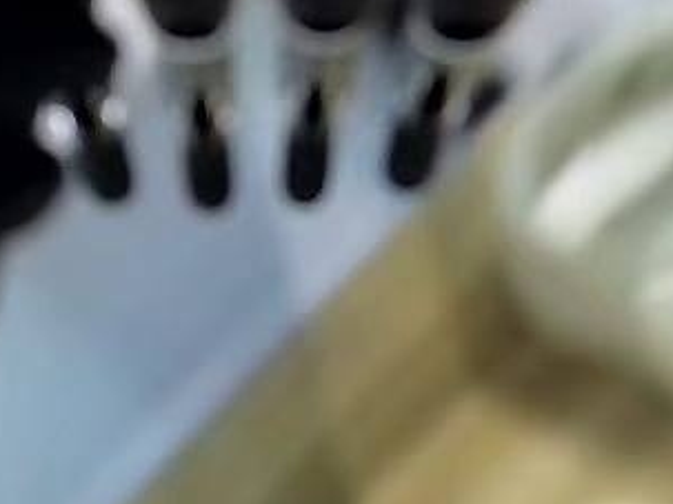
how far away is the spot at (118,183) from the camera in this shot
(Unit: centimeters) 18.5 centimeters
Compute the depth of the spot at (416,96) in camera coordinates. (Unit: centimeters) 13.9 centimeters
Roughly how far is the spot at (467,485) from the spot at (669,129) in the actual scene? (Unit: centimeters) 12.9 centimeters
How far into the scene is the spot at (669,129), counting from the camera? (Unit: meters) 0.238 meters
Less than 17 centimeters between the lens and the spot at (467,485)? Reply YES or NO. NO
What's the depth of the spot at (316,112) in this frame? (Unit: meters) 0.148 meters
